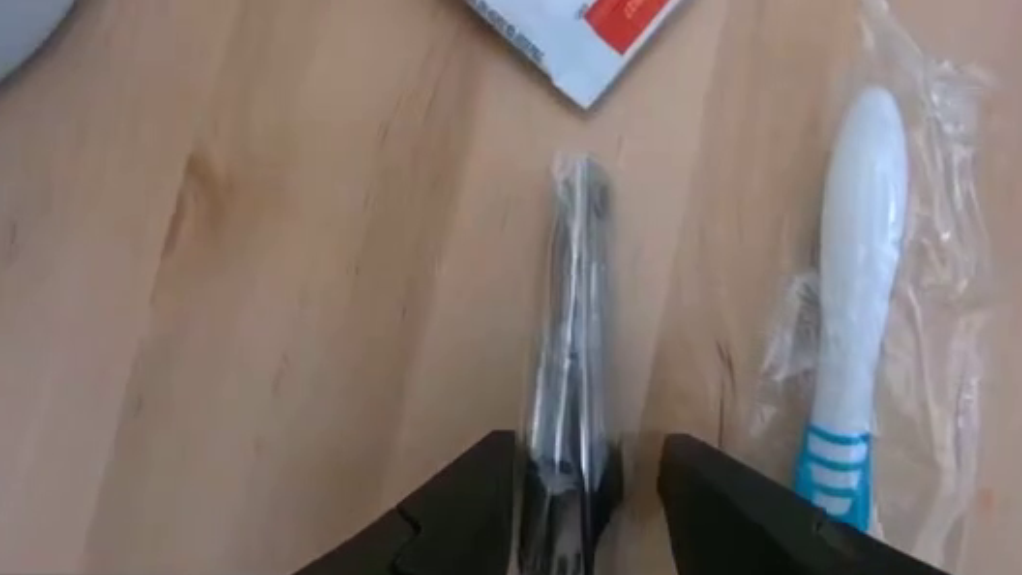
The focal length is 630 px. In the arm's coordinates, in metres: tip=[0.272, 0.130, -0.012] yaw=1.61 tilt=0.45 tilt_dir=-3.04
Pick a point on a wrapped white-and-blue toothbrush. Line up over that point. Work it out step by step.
Wrapped white-and-blue toothbrush: pixel (852, 326)
Spot straight below the gripper: (603, 454)
Gap right in the picture ≈ 0.043 m
Gap up in the picture ≈ 0.022 m
Picture right, in the arm's axes = (cos(yaw), sin(yaw)) = (cos(1.61), sin(1.61)) = (-0.039, 0.999)
Picture up, in the arm's axes = (-sin(yaw), cos(yaw)) = (-0.999, -0.039)
Move = gap right × picture right + gap up × picture up = 0.043 × (-0.039, 0.999) + 0.022 × (-0.999, -0.039) = (-0.024, 0.042) m
Target = tip + move = (0.272, 0.130) + (-0.024, 0.042) = (0.248, 0.172) m
Distance to move = √((-0.024)² + 0.042²) = 0.048 m
Lined up to begin with (within 0.02 m)? 0.048 ≥ 0.02, so no
